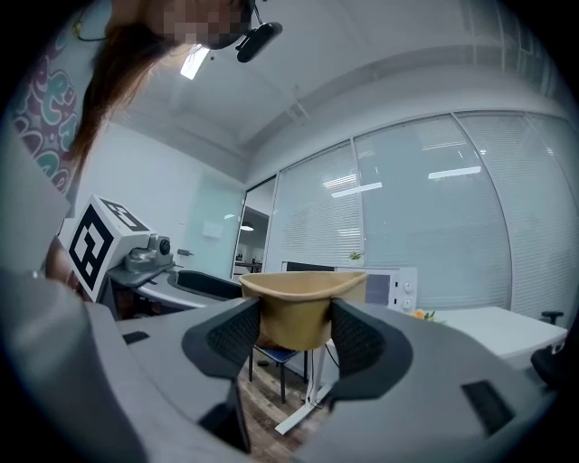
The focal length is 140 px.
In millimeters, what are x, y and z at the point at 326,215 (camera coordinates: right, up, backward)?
(312, 150, -1222)

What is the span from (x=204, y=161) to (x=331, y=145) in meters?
2.06

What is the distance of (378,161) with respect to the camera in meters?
0.99

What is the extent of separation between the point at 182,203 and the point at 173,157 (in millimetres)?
799

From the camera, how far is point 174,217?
158.1 cm

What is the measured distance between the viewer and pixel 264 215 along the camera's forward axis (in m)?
2.08

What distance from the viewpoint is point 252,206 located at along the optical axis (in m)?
2.33

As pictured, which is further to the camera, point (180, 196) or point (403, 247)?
point (180, 196)

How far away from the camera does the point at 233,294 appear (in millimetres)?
165

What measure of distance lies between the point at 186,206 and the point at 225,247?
87.6cm

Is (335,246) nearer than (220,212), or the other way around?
(335,246)

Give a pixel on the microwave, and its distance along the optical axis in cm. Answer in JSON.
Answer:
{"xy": [394, 288], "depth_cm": 51.5}

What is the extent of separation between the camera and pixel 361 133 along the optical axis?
1130mm

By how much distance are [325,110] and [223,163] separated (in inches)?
76.43

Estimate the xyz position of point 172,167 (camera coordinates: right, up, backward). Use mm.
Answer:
(-1830, 986, -1578)

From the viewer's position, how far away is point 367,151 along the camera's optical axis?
3.535 feet

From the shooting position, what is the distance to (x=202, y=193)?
74.48 inches

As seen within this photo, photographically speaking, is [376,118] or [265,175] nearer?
[376,118]
